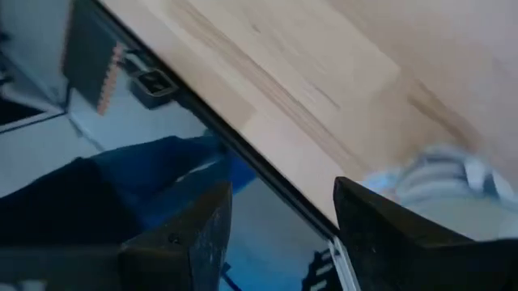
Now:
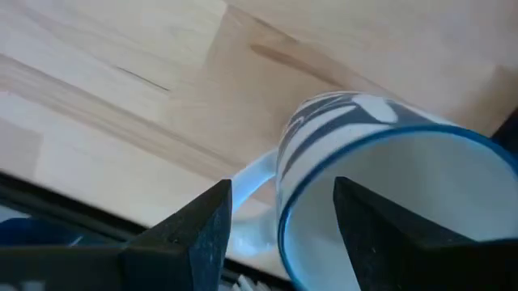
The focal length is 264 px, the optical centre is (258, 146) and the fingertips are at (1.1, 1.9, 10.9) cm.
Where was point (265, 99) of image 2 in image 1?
[403, 133]
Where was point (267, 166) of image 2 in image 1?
[389, 177]
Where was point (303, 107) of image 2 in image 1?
[429, 148]
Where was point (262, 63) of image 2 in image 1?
[410, 110]
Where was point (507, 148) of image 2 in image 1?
out of view
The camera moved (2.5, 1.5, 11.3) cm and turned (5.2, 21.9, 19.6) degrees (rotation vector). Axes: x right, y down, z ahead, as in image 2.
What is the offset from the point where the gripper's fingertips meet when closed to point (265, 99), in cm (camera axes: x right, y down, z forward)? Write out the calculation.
In image 1: (403, 133)
Lens distortion: small
Without the rotation = (403, 133) rotated by (-5.2, -21.9, -19.6) degrees = (284, 131)
Shift in y = 131 - 99 = 32 px
Pixels from centre = 131 - 146 = -15 px
Depth = (focal length · move down - pixels from centre · move ahead) / shift = (264 · 1.5 - (-15) · 11.3) / 32 = (396 - (-169.5)) / 32 = 565.5 / 32 = 17.7 cm
Right of the camera = (x - centre x) · depth / focal length = (265 - 258) · 17.7 / 264 = 0.5 cm
Down from the camera = (y - centre y) · depth / focal length = (99 - 146) · 17.7 / 264 = -3.2 cm
From the fingertips = (right, down, depth) - fingertips = (0.5, -3.2, 17.7) - (1.1, 1.9, 10.9) = (-0.6, -5.1, 6.8) cm
Would the fingertips close on that exact spot? no
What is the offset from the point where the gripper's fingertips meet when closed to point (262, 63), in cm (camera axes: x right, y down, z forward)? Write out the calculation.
In image 1: (410, 110)
Lens distortion: small
Without the rotation = (410, 110) rotated by (-5.2, -21.9, -19.6) degrees = (282, 110)
Shift in y = 110 - 63 = 47 px
Pixels from centre = 110 - 146 = -36 px
Depth = (focal length · move down - pixels from centre · move ahead) / shift = (264 · 1.5 - (-36) · 11.3) / 47 = (396 - (-406.8)) / 47 = 802.8 / 47 = 17.1 cm
Right of the camera = (x - centre x) · depth / focal length = (262 - 258) · 17.1 / 264 = 0.3 cm
Down from the camera = (y - centre y) · depth / focal length = (63 - 146) · 17.1 / 264 = -5.4 cm
From the fingertips = (right, down, depth) - fingertips = (0.3, -5.4, 17.1) - (1.1, 1.9, 10.9) = (-0.8, -7.3, 6.2) cm
Would the fingertips close on that exact spot? no
